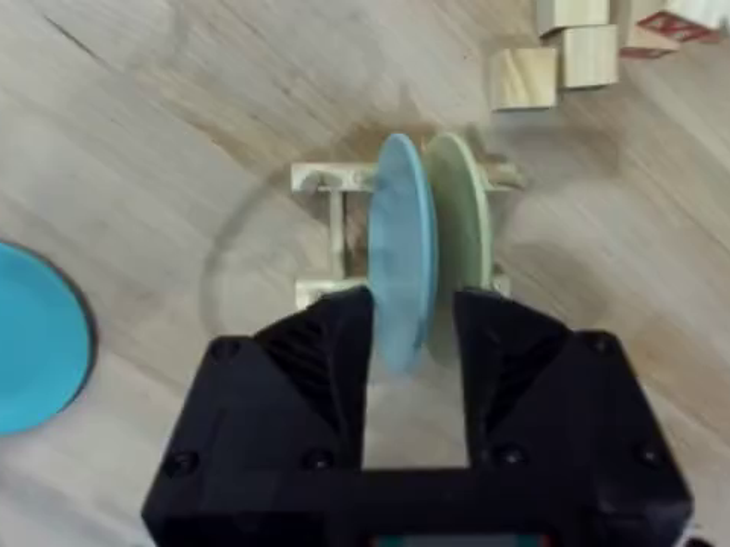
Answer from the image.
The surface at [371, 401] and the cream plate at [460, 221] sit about 16.1 centimetres from each other.
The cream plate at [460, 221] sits 23.7 centimetres from the camera.
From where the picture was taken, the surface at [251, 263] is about 33.2 centimetres away.
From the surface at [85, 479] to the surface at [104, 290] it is 12.1 centimetres.
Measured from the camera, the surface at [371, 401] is 35.4 centimetres away.
